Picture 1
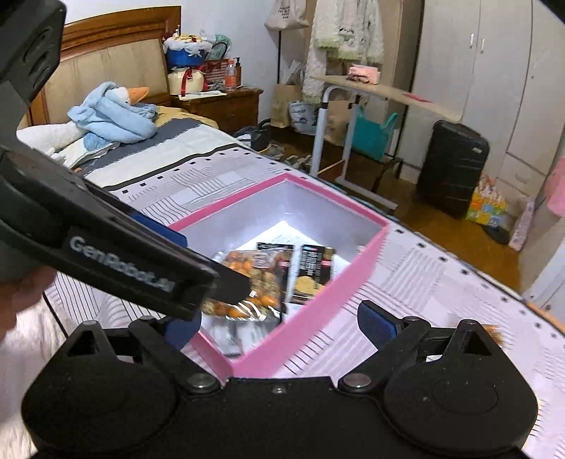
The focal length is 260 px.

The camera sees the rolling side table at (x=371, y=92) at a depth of 798 mm.
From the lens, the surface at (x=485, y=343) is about 65 mm away.
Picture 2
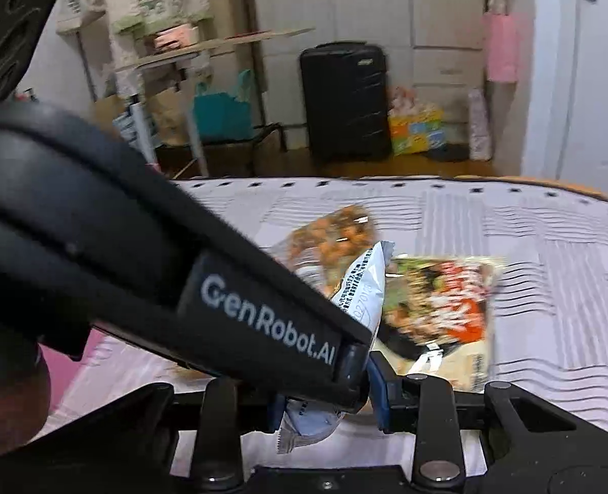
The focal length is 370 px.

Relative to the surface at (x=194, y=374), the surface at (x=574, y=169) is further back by 785 mm.
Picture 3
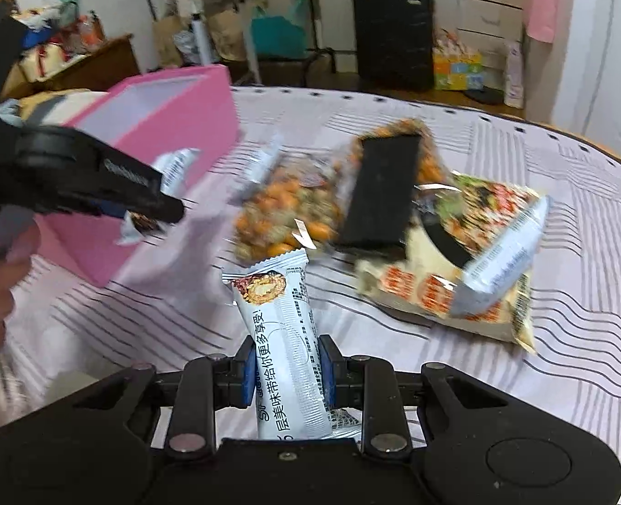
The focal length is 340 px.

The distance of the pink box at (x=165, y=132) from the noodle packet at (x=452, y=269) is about 298 mm.
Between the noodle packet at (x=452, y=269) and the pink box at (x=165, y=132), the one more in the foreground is the noodle packet.
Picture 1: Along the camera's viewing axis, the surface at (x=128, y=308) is 340 mm out.
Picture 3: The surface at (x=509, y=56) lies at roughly 1225 mm from the camera.
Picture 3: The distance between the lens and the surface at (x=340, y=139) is 414 mm.
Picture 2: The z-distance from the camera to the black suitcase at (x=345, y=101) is 1530 mm.
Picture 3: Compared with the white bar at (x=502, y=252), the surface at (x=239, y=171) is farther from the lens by 208 mm.
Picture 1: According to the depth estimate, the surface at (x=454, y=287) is 405 mm from the camera.
